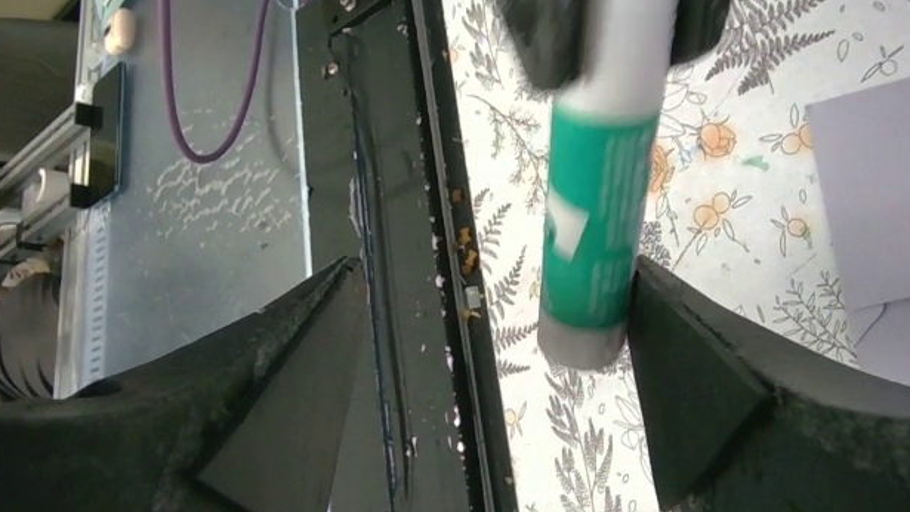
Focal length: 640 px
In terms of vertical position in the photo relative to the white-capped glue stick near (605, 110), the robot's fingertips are further down.
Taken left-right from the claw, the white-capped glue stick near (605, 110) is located 18 mm right.
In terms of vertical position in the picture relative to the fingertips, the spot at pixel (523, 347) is further down.
